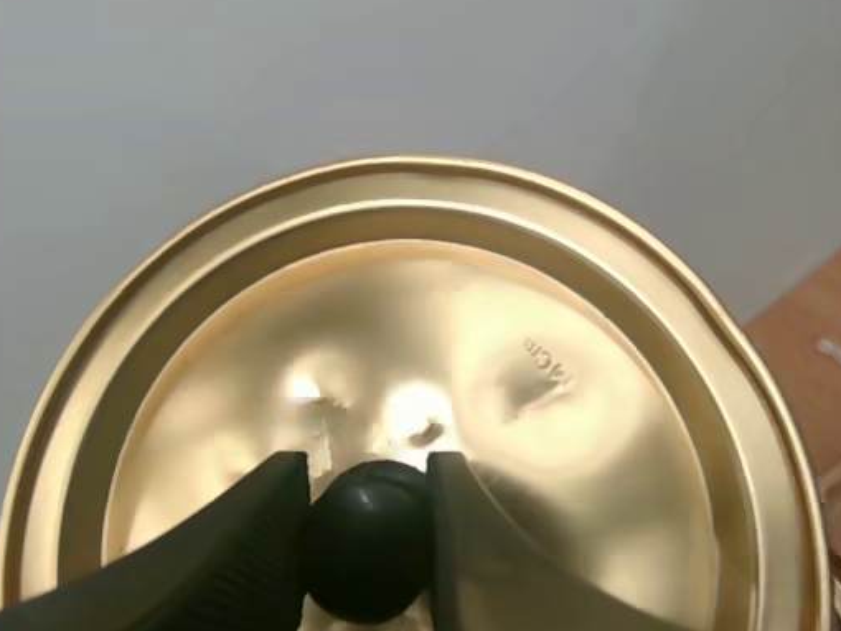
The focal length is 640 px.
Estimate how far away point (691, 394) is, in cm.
13.2
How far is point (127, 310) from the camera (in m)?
0.14
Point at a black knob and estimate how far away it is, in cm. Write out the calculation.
Pixel: (368, 536)
Opposite edges: (366, 462), (366, 623)
Apparent size = 623 - 462 = 161 px
Physical size ≈ 2.7 cm
Distance from the camera = focal length * physical size / apparent size = 640 * 2.7 / 161 = 10.7 cm
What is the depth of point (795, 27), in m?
0.42
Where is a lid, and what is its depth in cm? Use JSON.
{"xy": [380, 308], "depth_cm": 14.7}
